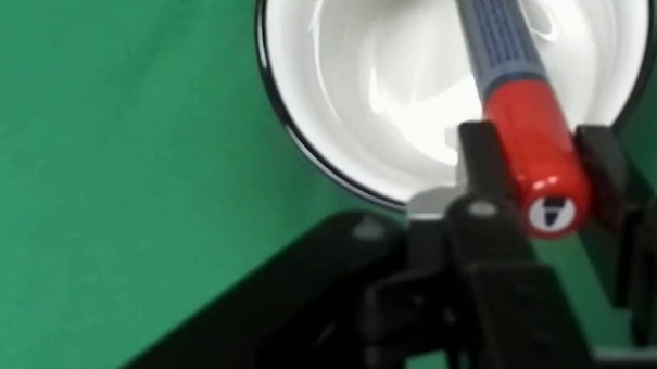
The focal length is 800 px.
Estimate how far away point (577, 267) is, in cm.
25.8
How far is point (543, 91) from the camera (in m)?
0.175
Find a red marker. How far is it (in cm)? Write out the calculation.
Location: (516, 94)
Edges: (483, 102), (547, 78)
Span in pixels = √((547 − 483)² + (102 − 78)²) = 68 px
Physical span ≈ 1.5 cm
Depth = focal length × physical span / span in pixels = 800 × 1.5 / 68 = 17.6 cm
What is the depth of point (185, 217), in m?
0.283
